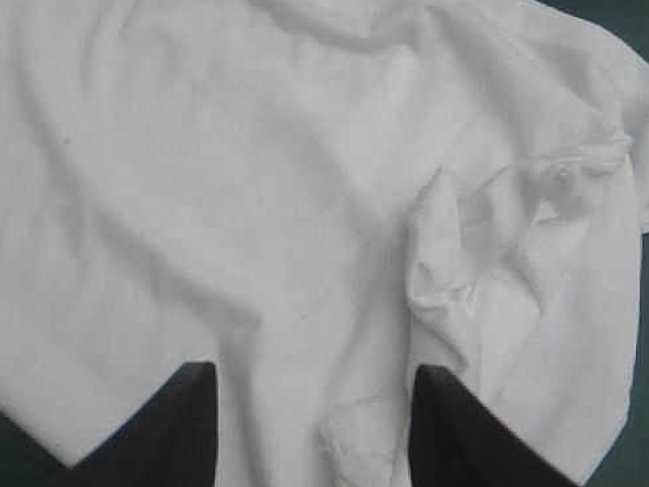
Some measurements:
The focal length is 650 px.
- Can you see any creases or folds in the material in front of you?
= Yes, the material has visible creases and folds.
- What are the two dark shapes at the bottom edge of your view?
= They are the fingers of my gripper.
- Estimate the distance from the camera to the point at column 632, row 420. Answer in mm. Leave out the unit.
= 292
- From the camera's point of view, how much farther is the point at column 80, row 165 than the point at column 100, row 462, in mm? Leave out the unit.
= 267
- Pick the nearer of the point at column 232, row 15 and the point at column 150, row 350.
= point at column 150, row 350
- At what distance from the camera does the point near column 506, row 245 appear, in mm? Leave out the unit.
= 306
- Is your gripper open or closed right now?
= My gripper is open, with a gap between its two fingers.
